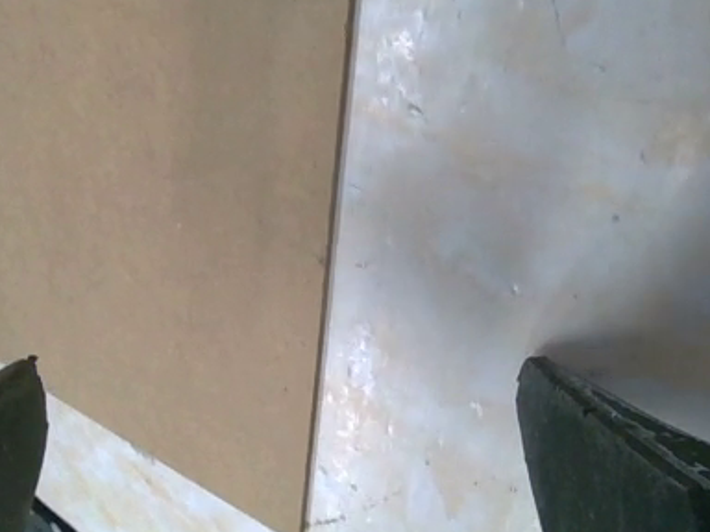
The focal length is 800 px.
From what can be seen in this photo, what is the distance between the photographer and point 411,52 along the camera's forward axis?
141 mm

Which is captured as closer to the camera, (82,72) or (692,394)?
(692,394)

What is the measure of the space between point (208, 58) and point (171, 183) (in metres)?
0.036

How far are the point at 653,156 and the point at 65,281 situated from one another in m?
0.171

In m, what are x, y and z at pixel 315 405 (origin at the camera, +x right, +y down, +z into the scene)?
(-0.010, 0.034, 0.195)

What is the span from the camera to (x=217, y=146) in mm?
176

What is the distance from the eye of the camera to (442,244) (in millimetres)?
154

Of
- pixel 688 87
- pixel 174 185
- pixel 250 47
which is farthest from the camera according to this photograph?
pixel 174 185

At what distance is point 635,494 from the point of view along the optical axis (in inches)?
4.02

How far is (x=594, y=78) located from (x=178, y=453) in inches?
6.60

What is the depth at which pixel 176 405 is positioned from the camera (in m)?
0.227

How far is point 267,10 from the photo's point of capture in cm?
15.3

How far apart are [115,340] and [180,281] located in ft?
0.136

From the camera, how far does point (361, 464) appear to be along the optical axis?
0.637 ft

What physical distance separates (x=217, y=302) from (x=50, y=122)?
65 millimetres

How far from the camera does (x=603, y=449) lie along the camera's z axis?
11.2 centimetres

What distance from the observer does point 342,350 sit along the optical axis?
0.182 metres

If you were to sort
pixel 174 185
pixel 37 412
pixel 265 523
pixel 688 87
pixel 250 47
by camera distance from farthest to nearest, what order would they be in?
pixel 265 523, pixel 174 185, pixel 250 47, pixel 37 412, pixel 688 87

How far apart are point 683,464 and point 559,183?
0.173 feet

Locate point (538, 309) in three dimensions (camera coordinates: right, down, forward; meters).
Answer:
(0.033, 0.008, 0.147)

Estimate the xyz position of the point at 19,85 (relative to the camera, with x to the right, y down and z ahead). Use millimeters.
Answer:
(-89, -48, 205)

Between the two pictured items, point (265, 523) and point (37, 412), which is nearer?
point (37, 412)

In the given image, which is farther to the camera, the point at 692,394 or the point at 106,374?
the point at 106,374
